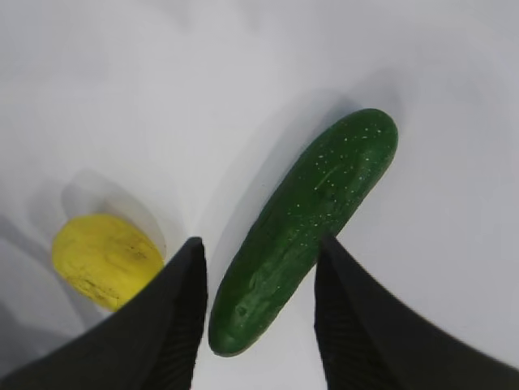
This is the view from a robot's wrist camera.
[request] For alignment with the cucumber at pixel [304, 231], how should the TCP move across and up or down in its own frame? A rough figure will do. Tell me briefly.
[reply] You'd move 3 cm to the right and 4 cm down.
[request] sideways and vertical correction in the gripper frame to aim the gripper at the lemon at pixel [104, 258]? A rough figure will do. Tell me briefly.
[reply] Move 8 cm to the left and 6 cm down.
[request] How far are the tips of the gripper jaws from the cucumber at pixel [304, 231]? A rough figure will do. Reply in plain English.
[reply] Distance from the fingertips to the cucumber at pixel [304, 231]: 10 cm.
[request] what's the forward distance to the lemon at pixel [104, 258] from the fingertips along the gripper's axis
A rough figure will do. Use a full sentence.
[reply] The approach depth from the fingertips to the lemon at pixel [104, 258] is about 9 cm.
